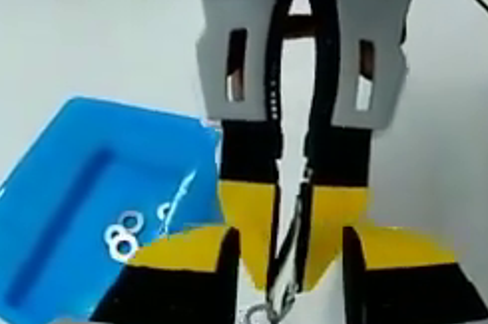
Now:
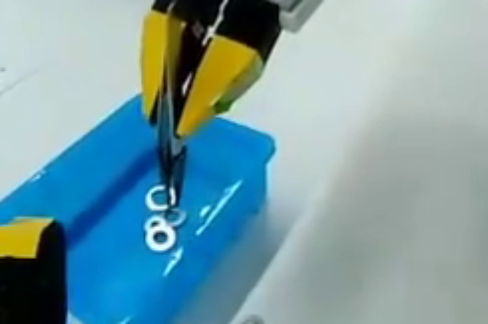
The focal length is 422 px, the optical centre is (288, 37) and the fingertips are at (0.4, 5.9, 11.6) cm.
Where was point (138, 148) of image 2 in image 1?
[83, 155]
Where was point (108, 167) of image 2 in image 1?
[58, 184]
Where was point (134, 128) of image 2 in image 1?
[75, 133]
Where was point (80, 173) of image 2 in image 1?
[30, 198]
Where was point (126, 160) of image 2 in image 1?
[74, 169]
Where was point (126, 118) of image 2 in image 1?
[65, 124]
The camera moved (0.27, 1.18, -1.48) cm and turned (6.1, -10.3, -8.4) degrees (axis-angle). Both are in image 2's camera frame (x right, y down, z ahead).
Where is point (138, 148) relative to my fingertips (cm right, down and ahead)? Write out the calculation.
Same point in image 1: (83, 155)
Lens distortion: large, but it has little effect on this depth
With the camera's turn undone = (83, 155) rotated by (-6.1, 10.3, 8.4) degrees = (148, 170)
Shift in y = 170 − 148 = 22 px
Pixels from centre = 170 − 37 = 133 px
Depth = (focal length × move down − pixels from centre × move ahead) ÷ shift = (422 × 1.18 − 133 × (-1.48)) ÷ 22 = (497.96 − (-196.84)) ÷ 22 = 694.8 ÷ 22 = 31.6 cm
Right of the camera ≈ -12.0 cm
Down from the camera ≈ 8.9 cm
From the fingertips = (right, down, depth) − fingertips = (-12.0, 8.9, 31.6) − (0.4, 5.9, 11.6) = (-12.4, 3.0, 20.0) cm
Between the fingers? no
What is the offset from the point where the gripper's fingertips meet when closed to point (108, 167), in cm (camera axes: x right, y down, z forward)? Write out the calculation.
Same point in image 1: (58, 184)
Lens distortion: large, but it has little effect on this depth
With the camera's turn undone = (58, 184) rotated by (-6.1, 10.3, 8.4) degrees = (121, 193)
Shift in y = 193 − 167 = 26 px
Pixels from centre = 193 − 37 = 156 px
Depth = (focal length × move down − pixels from centre × move ahead) ÷ shift = (422 × 1.18 − 156 × (-1.48)) ÷ 26 = (497.96 − (-230.88)) ÷ 26 = 728.84 ÷ 26 = 28.0 cm
Right of the camera ≈ -13.2 cm
Down from the camera ≈ 9.6 cm
From the fingertips = (right, down, depth) − fingertips = (-13.2, 9.6, 28.0) − (0.4, 5.9, 11.6) = (-13.6, 3.7, 16.4) cm
Between the fingers? no
